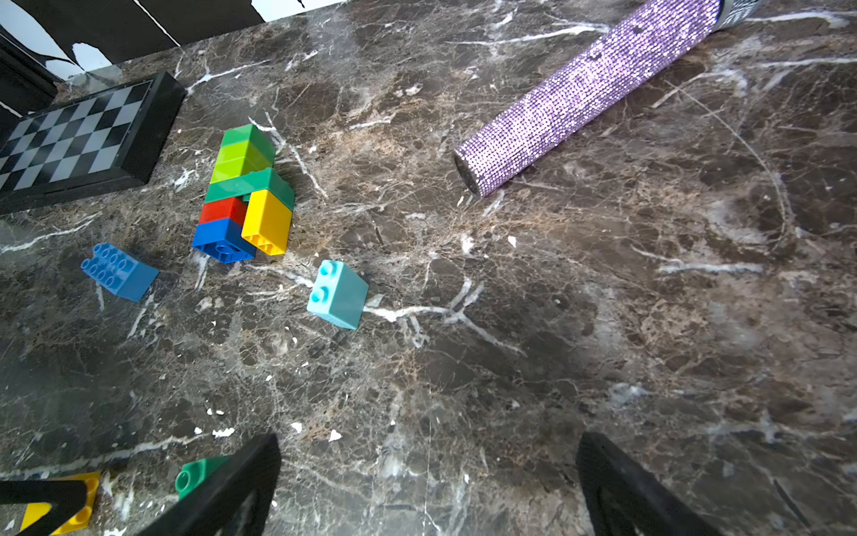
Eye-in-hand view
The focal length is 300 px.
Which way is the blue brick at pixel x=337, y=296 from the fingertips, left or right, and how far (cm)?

About 5.4cm to the left, I think.

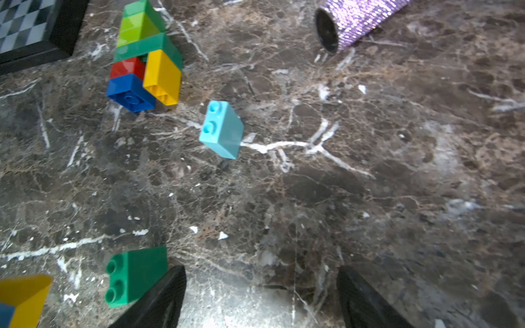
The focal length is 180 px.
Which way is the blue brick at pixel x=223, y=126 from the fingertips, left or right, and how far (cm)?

About 2.8cm to the left, I think.

